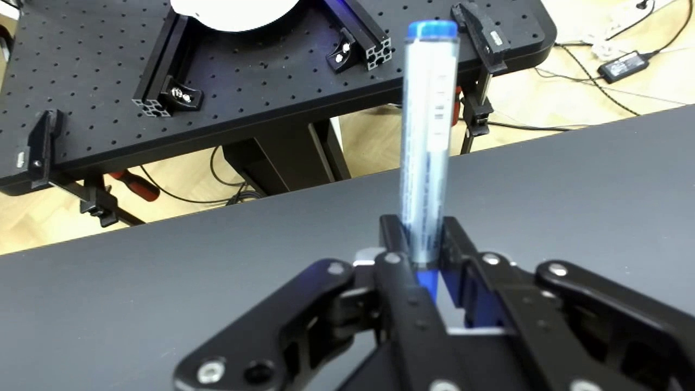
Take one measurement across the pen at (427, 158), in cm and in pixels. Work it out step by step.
Actual span ≈ 1.7 cm
Edge pixels: (401, 156), (448, 161)
Span in pixels = sqrt((448 - 401)^2 + (161 - 156)^2) = 47 px
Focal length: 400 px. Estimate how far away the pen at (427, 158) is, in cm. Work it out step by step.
Distance = focal length * actual span / span in pixels = 400 * 1.7 / 47 = 14.5 cm
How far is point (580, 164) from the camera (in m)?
0.402
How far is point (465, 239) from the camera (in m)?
0.146
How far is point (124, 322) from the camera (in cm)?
40.3
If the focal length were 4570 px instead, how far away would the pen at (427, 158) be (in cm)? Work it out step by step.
Distance = focal length * actual span / span in pixels = 4570 * 1.7 / 47 = 165.3 cm
